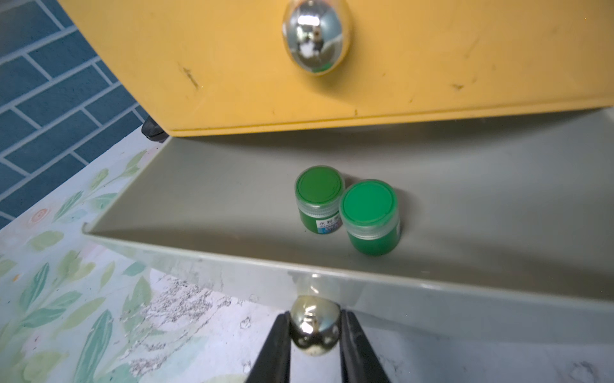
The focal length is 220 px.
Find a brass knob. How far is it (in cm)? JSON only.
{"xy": [316, 27], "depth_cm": 6.5}
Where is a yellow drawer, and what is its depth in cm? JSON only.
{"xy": [442, 59], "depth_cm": 7.6}
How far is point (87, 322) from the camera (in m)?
0.187
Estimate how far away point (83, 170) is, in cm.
34.2
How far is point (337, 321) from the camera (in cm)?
8.5
